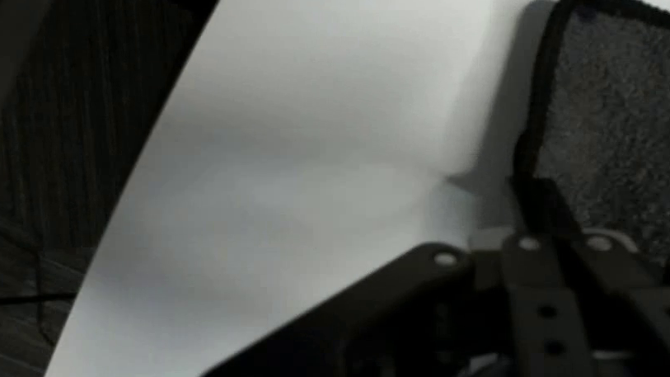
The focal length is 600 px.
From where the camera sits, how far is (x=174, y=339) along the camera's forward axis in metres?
0.201

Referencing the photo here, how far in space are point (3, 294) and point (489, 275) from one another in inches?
41.12

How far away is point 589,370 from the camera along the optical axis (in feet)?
0.265

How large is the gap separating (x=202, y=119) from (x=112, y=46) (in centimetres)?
83.0

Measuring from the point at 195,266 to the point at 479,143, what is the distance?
9.8 cm

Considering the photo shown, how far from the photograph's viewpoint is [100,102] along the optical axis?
959 mm

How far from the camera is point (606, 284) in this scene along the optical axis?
106 millimetres

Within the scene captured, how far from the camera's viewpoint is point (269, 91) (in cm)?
18.9

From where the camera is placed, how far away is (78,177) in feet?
3.218

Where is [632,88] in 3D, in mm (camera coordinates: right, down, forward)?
(90, -30, 172)

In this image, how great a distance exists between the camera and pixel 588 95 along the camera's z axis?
0.572 ft

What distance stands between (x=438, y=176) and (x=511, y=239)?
0.070 meters

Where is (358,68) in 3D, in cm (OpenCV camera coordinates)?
(0.8, -3.8, 18.8)

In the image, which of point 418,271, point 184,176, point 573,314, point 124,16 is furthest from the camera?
point 124,16

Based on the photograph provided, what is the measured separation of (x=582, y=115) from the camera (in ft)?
0.574

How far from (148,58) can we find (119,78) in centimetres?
5.2

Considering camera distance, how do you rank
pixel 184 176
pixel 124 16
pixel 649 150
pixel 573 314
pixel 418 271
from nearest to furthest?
pixel 573 314 → pixel 418 271 → pixel 649 150 → pixel 184 176 → pixel 124 16

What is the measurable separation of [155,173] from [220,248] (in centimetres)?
3.0

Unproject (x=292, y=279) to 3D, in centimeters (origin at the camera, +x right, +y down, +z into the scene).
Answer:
(-1.3, 2.9, 19.9)

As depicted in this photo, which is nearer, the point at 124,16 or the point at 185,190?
the point at 185,190

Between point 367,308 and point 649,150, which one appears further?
point 649,150

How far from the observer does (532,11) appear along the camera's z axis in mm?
186

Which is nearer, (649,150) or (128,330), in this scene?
(649,150)
